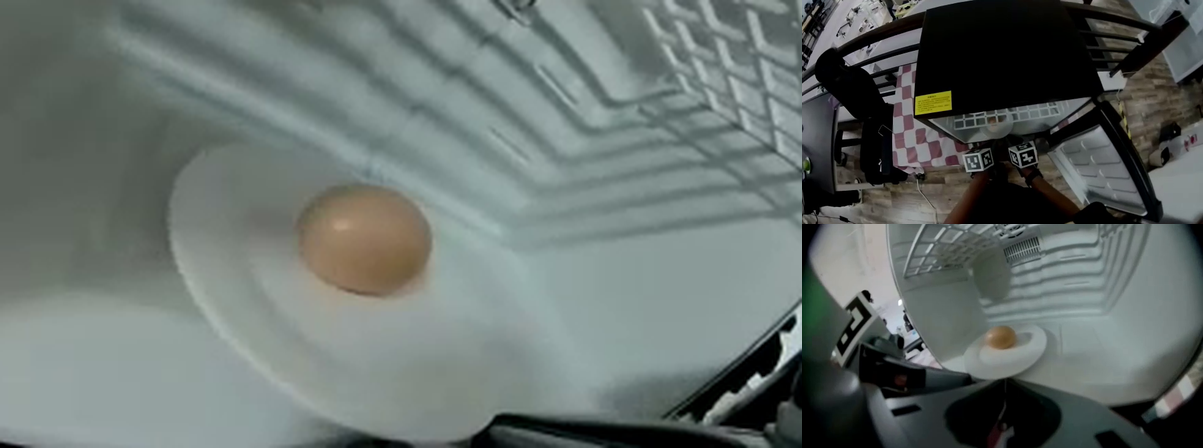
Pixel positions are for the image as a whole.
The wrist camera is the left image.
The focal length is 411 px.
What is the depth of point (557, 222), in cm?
33.3
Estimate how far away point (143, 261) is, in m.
0.11
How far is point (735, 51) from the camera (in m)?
0.17
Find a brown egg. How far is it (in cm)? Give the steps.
Location: (365, 239)
Opposite edges: (297, 240), (430, 240)
Size in the image = 430 − 297 = 133 px
Physical size ≈ 4.8 cm
Distance = focal length × physical size / size in the image = 411 × 4.8 / 133 = 14.8 cm
